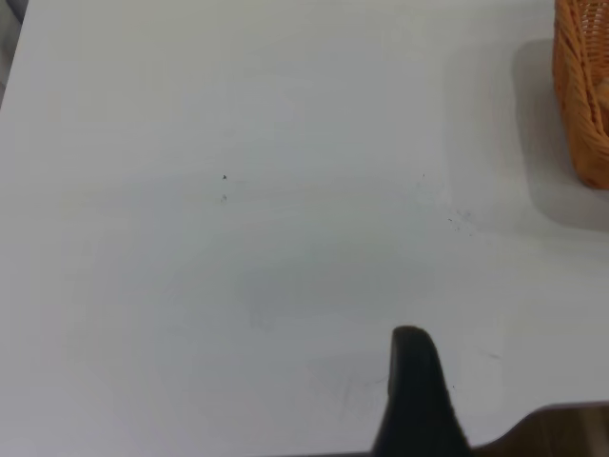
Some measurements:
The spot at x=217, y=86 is 0.00 m above the work surface.
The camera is 0.42 m above the work surface.
